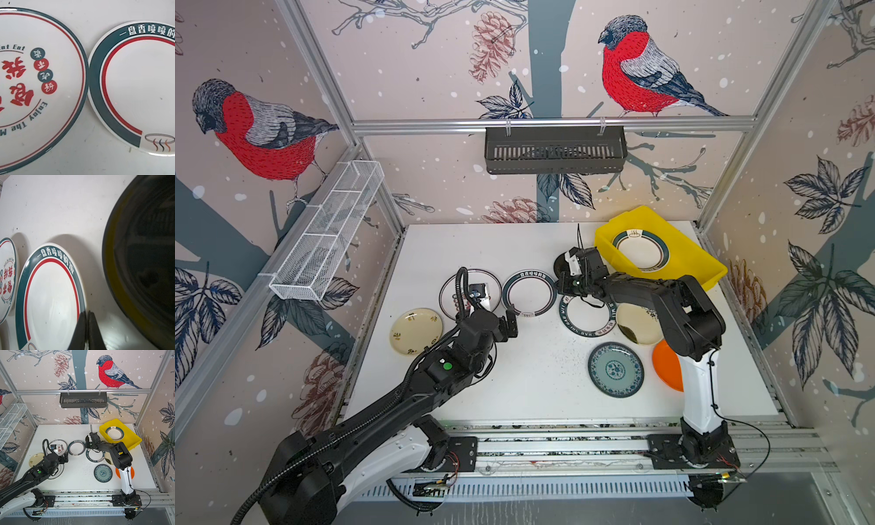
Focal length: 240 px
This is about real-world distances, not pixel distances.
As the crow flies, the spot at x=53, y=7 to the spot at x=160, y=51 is 177 millimeters.
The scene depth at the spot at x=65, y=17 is 365 millimeters.
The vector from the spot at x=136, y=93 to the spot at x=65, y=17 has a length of 154 millimeters.
